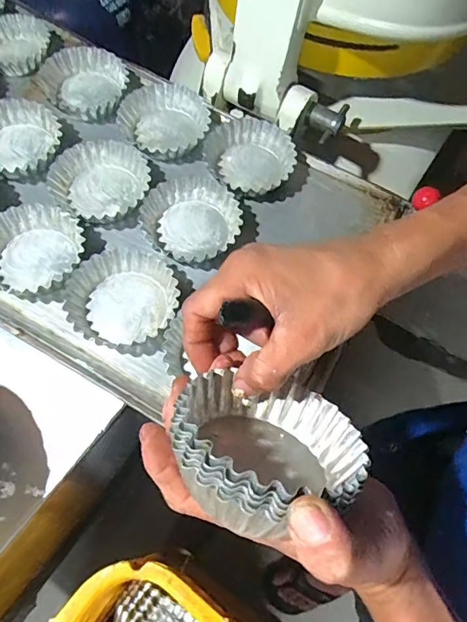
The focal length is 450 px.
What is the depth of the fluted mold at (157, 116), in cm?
52.5
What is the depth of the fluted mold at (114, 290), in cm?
42.4
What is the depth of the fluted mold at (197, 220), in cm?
46.6
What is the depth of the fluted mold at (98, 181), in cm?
48.7
